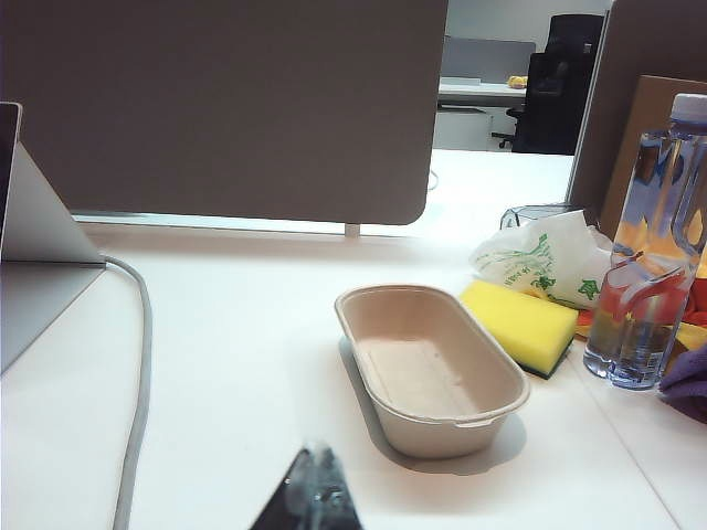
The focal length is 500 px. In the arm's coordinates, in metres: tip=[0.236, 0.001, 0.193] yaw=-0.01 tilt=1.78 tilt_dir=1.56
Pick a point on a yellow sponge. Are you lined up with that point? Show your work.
Yellow sponge: at (534, 328)
Going straight down, the gripper lands: below the image
Error right in the image ≈ 0.150 m
Error up in the image ≈ 0.313 m
Image right, in the arm's axes = (cos(yaw), sin(yaw)) = (cos(-0.01), sin(-0.01)) = (1.000, -0.010)
Image up, in the arm's axes = (-sin(yaw), cos(yaw)) = (0.010, 1.000)
Move = error right × image right + error up × image up = 0.150 × (1.000, -0.010) + 0.313 × (0.010, 1.000) = (0.153, 0.311) m
Target = tip + move = (0.236, 0.001) + (0.153, 0.311) = (0.389, 0.312) m
Distance to move = √(0.153² + 0.311²) = 0.347 m
Lined up (within 0.02 m)? 0.347 ≥ 0.02, so no
